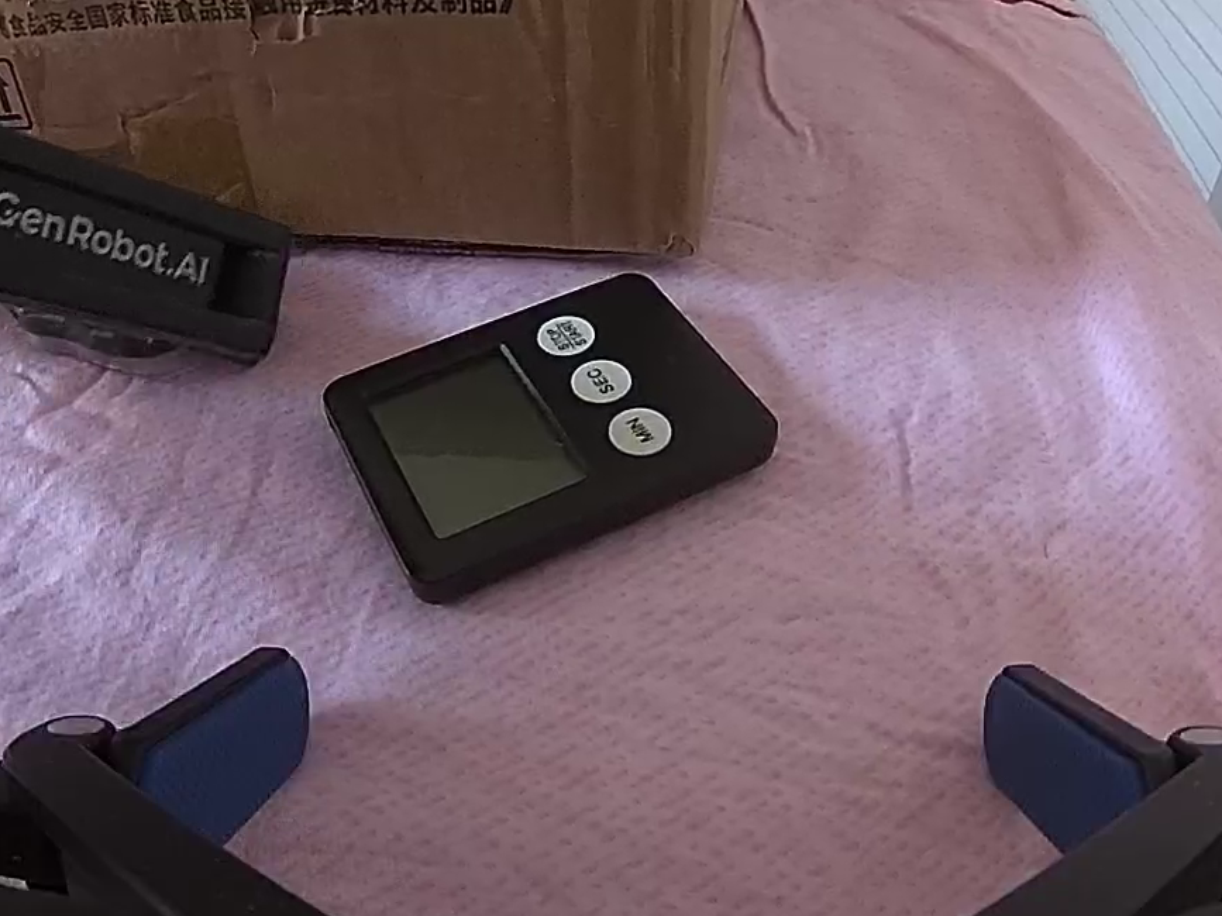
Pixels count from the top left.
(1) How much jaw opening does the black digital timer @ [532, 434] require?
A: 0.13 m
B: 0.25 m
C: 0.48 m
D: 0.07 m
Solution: D
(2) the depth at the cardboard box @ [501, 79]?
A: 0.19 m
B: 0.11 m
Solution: A
